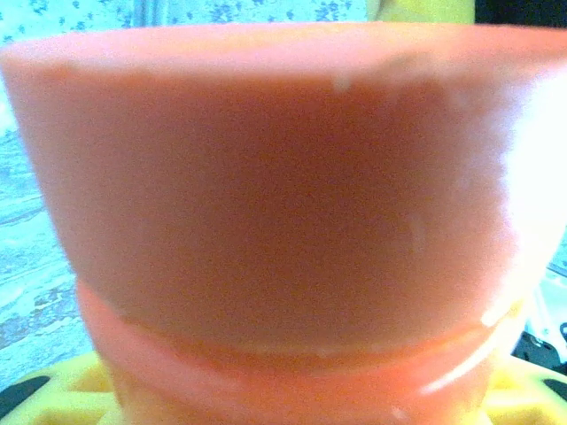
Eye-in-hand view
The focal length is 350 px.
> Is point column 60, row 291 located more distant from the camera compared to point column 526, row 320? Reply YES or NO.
NO
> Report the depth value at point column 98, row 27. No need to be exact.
55 centimetres, roughly.
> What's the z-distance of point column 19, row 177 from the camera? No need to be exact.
It's about 43 centimetres away.
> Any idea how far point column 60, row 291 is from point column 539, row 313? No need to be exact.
~65 centimetres
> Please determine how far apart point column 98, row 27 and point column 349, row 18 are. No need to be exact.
Close to 40 centimetres.
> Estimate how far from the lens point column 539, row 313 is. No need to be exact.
53 centimetres.
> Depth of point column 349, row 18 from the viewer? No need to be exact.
Around 53 centimetres.
